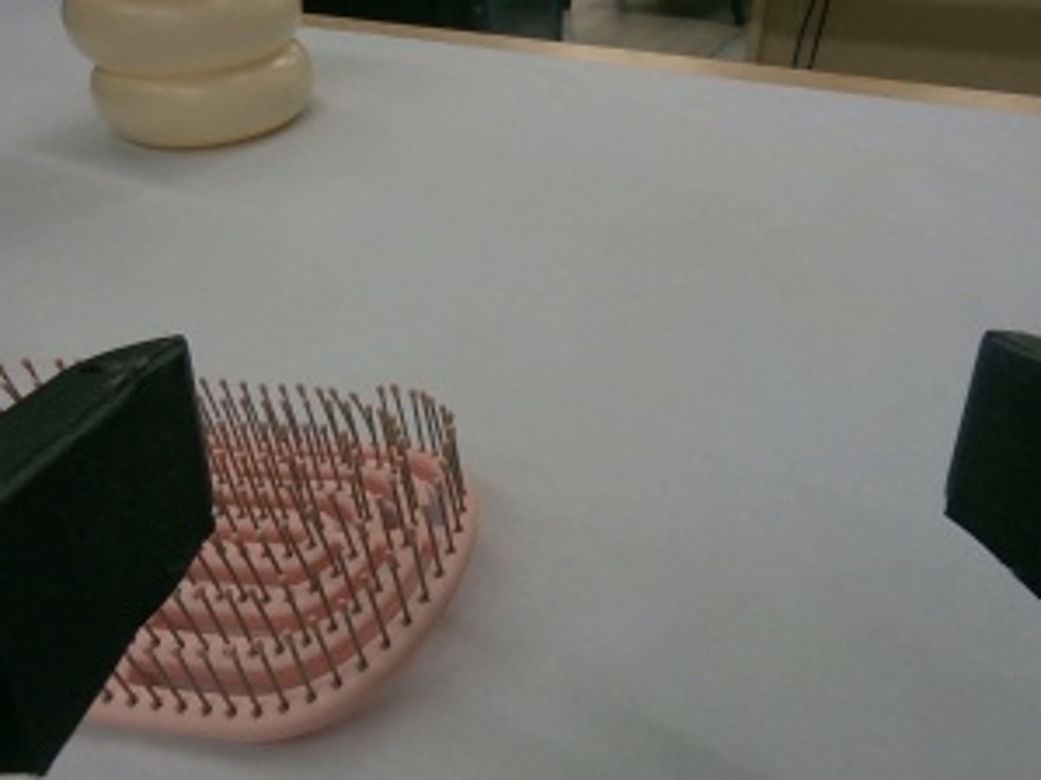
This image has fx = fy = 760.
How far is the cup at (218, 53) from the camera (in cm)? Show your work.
True size ~ 9.3 cm
Edges: (85, 53), (304, 53)
Apparent size = 304 - 85 = 219 px
Depth = focal length * true size / apparent size = 760 * 9.3 / 219 = 32.3 cm
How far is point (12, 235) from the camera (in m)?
0.29
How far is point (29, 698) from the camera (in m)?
0.06
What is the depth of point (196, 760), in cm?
12.9
